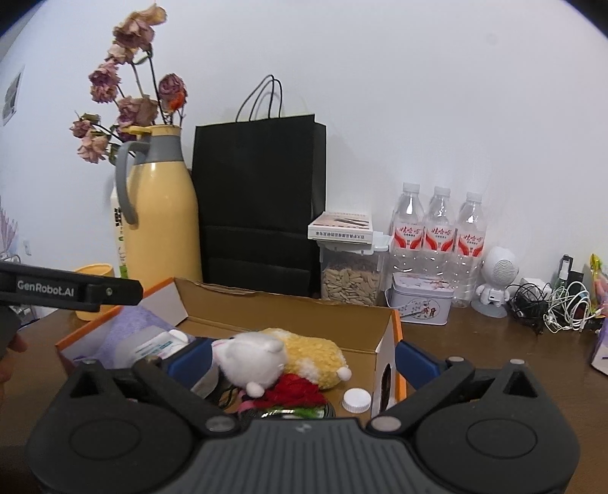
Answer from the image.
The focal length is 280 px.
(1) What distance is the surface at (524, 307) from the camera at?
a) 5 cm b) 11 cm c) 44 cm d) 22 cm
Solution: c)
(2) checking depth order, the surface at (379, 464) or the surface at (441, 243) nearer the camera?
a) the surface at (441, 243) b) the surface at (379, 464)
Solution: b)
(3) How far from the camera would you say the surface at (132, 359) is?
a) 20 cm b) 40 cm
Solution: a)
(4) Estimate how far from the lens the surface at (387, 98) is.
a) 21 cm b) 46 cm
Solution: b)
